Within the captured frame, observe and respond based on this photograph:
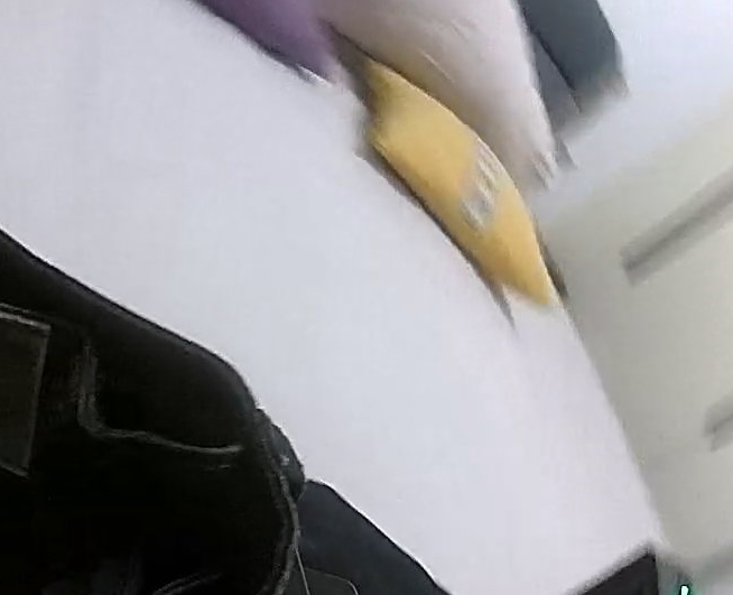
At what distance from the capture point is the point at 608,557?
1.12 meters

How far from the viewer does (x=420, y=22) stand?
1.31 m

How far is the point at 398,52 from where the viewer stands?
1.34 m

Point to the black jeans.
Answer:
[38, 384]

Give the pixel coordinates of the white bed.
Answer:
(105,93)

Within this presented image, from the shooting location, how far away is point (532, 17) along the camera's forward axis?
6.275ft

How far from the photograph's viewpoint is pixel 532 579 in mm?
778
